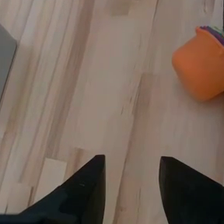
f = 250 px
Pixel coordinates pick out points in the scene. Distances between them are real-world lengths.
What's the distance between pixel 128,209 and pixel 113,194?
about 3.2 centimetres
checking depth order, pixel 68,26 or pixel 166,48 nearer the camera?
pixel 166,48
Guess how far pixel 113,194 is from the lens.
about 36.9 centimetres
